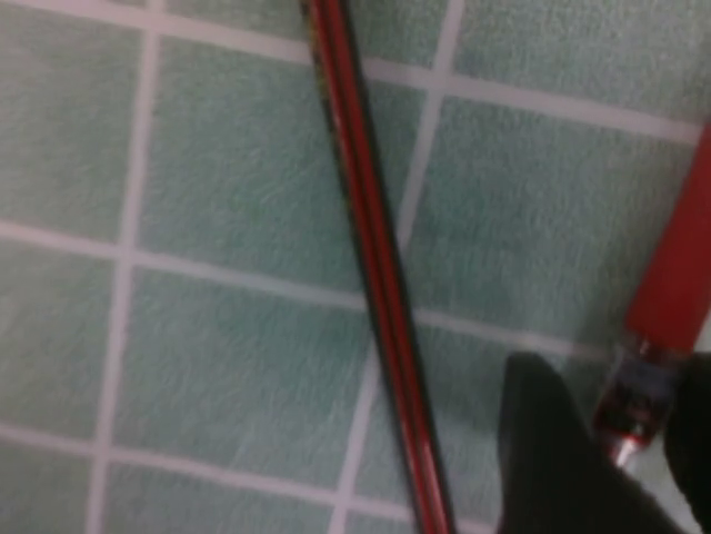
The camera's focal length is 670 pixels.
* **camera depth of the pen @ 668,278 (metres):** 0.11
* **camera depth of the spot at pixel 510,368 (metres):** 0.11
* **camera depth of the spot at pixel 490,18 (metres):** 0.10
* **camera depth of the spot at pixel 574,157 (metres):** 0.11
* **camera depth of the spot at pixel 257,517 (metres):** 0.13
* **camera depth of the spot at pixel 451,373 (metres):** 0.12
